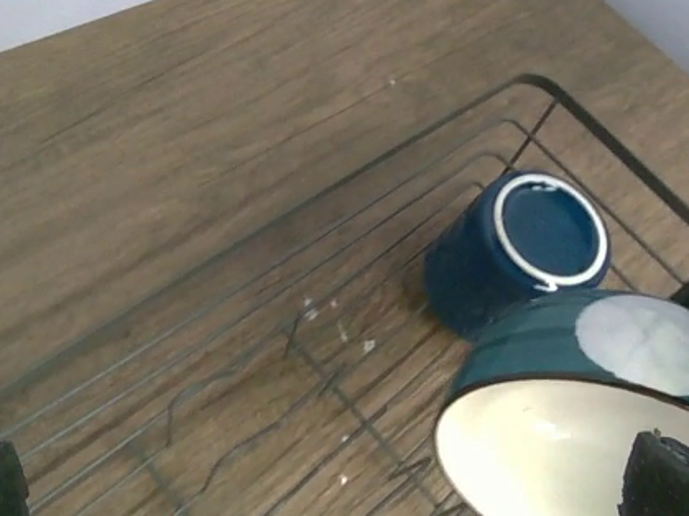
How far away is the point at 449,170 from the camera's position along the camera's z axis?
514 mm

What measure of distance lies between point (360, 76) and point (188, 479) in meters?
0.344

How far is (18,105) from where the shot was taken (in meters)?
0.436

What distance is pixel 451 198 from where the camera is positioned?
1.639 feet

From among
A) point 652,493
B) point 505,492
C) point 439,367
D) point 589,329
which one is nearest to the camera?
point 652,493

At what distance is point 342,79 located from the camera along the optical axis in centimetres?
53.0

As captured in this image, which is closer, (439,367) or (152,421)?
(152,421)

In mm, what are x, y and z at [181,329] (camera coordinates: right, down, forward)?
(-100, 44, 394)

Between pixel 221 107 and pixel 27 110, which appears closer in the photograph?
pixel 27 110

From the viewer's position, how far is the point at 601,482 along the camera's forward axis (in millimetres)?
216

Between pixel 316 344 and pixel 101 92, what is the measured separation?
24.2 cm

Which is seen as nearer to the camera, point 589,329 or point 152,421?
point 589,329

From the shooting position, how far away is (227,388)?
0.384 m

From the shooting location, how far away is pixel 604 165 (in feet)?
1.850

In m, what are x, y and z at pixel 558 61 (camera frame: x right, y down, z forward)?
(0.203, -0.187, 0.616)

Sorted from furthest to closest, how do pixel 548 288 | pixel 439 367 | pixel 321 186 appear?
1. pixel 321 186
2. pixel 439 367
3. pixel 548 288

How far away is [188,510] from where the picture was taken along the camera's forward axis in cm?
34.7

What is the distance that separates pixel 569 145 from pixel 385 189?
188mm

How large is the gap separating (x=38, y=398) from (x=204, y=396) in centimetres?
9.2

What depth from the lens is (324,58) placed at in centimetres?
53.6

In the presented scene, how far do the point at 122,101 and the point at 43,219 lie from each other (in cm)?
11.2

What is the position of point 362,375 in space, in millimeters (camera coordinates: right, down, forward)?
(11, 74, 412)

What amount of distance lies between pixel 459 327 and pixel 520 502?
188 millimetres
